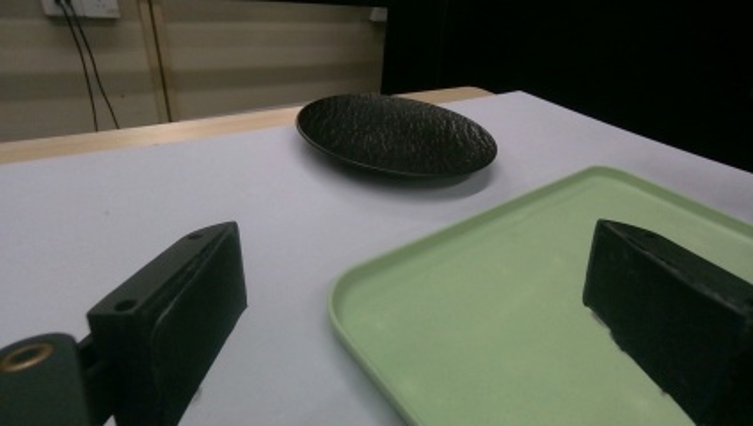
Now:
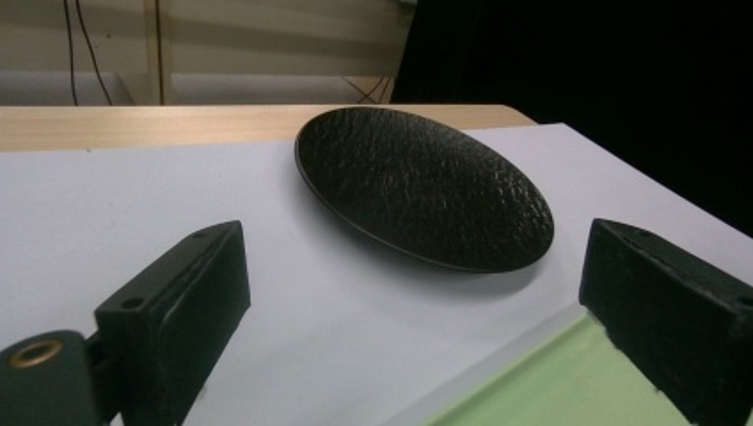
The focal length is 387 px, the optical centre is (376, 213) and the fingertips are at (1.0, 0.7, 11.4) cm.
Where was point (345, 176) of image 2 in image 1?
[335, 139]
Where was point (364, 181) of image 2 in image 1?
[351, 141]
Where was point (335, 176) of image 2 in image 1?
[328, 139]
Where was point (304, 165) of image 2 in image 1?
[305, 132]
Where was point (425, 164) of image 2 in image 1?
[397, 127]
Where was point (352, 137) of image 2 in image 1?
[338, 115]
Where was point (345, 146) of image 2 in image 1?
[333, 122]
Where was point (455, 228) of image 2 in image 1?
[421, 161]
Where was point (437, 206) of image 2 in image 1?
[407, 150]
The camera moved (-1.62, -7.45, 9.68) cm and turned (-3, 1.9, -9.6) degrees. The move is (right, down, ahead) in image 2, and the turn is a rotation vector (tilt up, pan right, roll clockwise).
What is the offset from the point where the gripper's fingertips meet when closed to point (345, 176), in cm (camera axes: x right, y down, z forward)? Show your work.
Match in image 1: (335, 139)
Lens distortion: small
With the camera's turn undone = (335, 139) rotated by (3, -1.9, 9.6) degrees = (336, 111)
Disparity in y = 111 - 176 = -65 px
Pixels from centre = 111 - 213 = -102 px
Depth = (focal length * move down - pixels from centre * move ahead) / disparity = (387 * (-7.45) - (-102) * 9.68) / (-65) = (-2883.15 - (-987.36)) / (-65) = -1895.79 / (-65) = 29.2 cm
Right of the camera = (x - centre x) * depth / focal length = (345 - 376) * 29.2 / 387 = -2.3 cm
Down from the camera = (y - centre y) * depth / focal length = (176 - 213) * 29.2 / 387 = -2.8 cm
Offset = (right, down, depth) - fingertips = (-2.3, -2.8, 29.2) - (1.0, 0.7, 11.4) = (-3.3, -3.5, 17.8) cm
Between the fingers? no
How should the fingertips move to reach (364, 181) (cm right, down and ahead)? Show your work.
Match in image 1: (351, 141)
Lens distortion: small
With the camera's turn undone = (351, 141) rotated by (3, -1.9, 9.6) degrees = (352, 115)
Disparity in y = 115 - 181 = -66 px
Pixels from centre = 115 - 213 = -98 px
Depth = (focal length * move down - pixels from centre * move ahead) / disparity = (387 * (-7.45) - (-98) * 9.68) / (-66) = (-2883.15 - (-948.64)) / (-66) = -1934.51 / (-66) = 29.3 cm
Right of the camera = (x - centre x) * depth / focal length = (364 - 376) * 29.3 / 387 = -0.9 cm
Down from the camera = (y - centre y) * depth / focal length = (181 - 213) * 29.3 / 387 = -2.4 cm
Offset = (right, down, depth) - fingertips = (-0.9, -2.4, 29.3) - (1.0, 0.7, 11.4) = (-1.9, -3.1, 17.9) cm
Between the fingers? no
